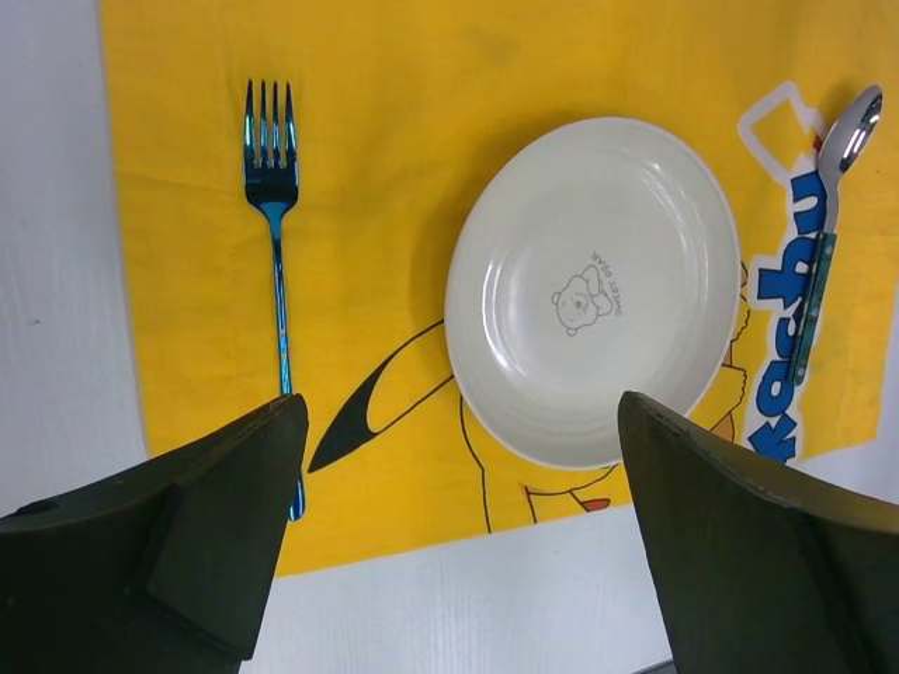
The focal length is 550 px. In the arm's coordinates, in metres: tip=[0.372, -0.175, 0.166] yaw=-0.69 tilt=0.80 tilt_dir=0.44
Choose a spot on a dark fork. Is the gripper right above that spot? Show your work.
Dark fork: at (270, 179)
Where the gripper would land: (348, 334)
Offset right in the image ≈ -0.035 m
Offset up in the image ≈ 0.075 m
Image right, in the arm's axes = (cos(yaw), sin(yaw)) = (cos(-0.69), sin(-0.69)) = (0.771, -0.637)
Image up, in the arm's axes = (-sin(yaw), cos(yaw)) = (0.637, 0.771)
Move = offset right * image right + offset up * image up = -0.035 * (0.771, -0.637) + 0.075 * (0.637, 0.771) = (0.021, 0.080) m
New position = tip + move = (0.372, -0.175) + (0.021, 0.080) = (0.393, -0.095) m
Length of the move = sqrt(0.021^2 + 0.080^2) = 0.083 m
Lined up (within 0.02 m)? 0.083 >= 0.02, so no
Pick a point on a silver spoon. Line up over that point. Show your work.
Silver spoon: at (847, 139)
Where the gripper would land: (348, 334)
Offset right in the image ≈ 0.340 m
Offset up in the image ≈ 0.115 m
Image right, in the arm's axes = (cos(yaw), sin(yaw)) = (cos(-0.69), sin(-0.69)) = (0.771, -0.637)
Image up, in the arm's axes = (-sin(yaw), cos(yaw)) = (0.637, 0.771)
Move = offset right * image right + offset up * image up = 0.340 * (0.771, -0.637) + 0.115 * (0.637, 0.771) = (0.335, -0.128) m
New position = tip + move = (0.372, -0.175) + (0.335, -0.128) = (0.707, -0.303) m
Length of the move = sqrt(0.335^2 + (-0.128)^2) = 0.359 m
Lined up to begin with (within 0.02 m)? 0.359 >= 0.02, so no
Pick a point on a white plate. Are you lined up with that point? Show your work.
White plate: at (594, 284)
Where the gripper would land: (348, 334)
Offset right in the image ≈ 0.148 m
Offset up in the image ≈ 0.021 m
Image right, in the arm's axes = (cos(yaw), sin(yaw)) = (cos(-0.69), sin(-0.69)) = (0.771, -0.637)
Image up, in the arm's axes = (-sin(yaw), cos(yaw)) = (0.637, 0.771)
Move = offset right * image right + offset up * image up = 0.148 * (0.771, -0.637) + 0.021 * (0.637, 0.771) = (0.127, -0.078) m
New position = tip + move = (0.372, -0.175) + (0.127, -0.078) = (0.499, -0.253) m
Length of the move = sqrt(0.127^2 + (-0.078)^2) = 0.149 m
Lined up (within 0.02 m)? 0.149 >= 0.02, so no
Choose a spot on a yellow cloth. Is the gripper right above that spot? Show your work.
Yellow cloth: at (419, 97)
Where the gripper would land: (348, 334)
Offset right in the image ≈ 0.038 m
Offset up in the image ≈ 0.117 m
Image right, in the arm's axes = (cos(yaw), sin(yaw)) = (cos(-0.69), sin(-0.69)) = (0.771, -0.637)
Image up, in the arm's axes = (-sin(yaw), cos(yaw)) = (0.637, 0.771)
Move = offset right * image right + offset up * image up = 0.038 * (0.771, -0.637) + 0.117 * (0.637, 0.771) = (0.104, 0.066) m
New position = tip + move = (0.372, -0.175) + (0.104, 0.066) = (0.476, -0.109) m
Length of the move = sqrt(0.104^2 + 0.066^2) = 0.123 m
Lined up (within 0.02 m)? 0.123 >= 0.02, so no
